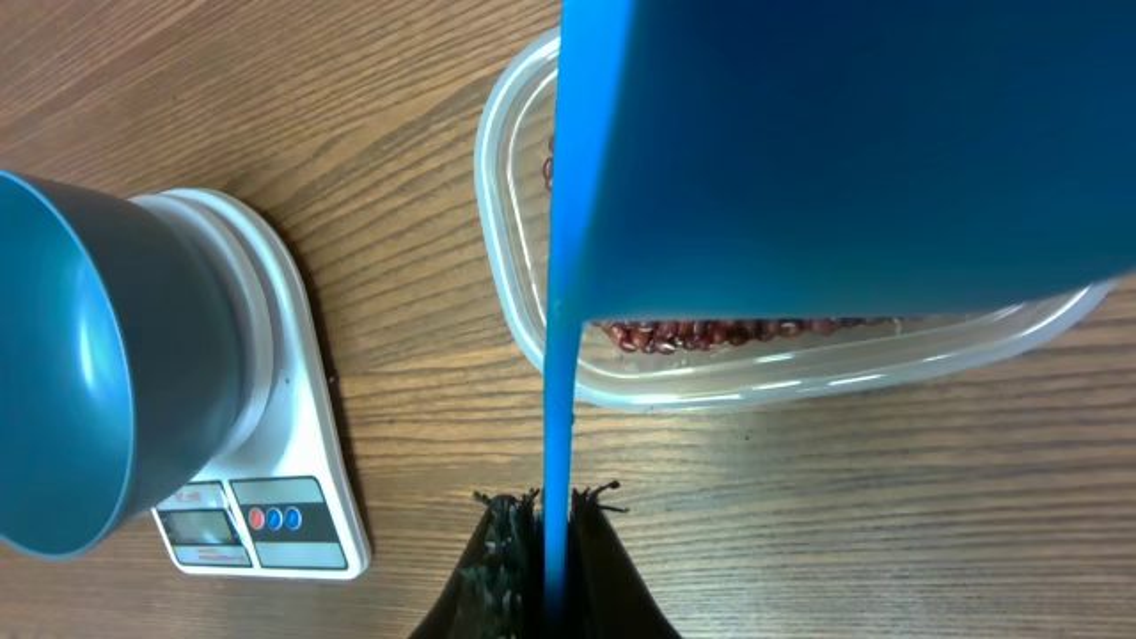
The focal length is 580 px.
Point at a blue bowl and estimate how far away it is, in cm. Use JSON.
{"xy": [151, 295], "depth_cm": 22.5}
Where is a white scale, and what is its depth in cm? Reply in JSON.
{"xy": [261, 520], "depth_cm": 31.6}
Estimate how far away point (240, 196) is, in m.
0.316
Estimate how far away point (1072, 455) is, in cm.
19.1
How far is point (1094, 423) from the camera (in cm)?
18.8
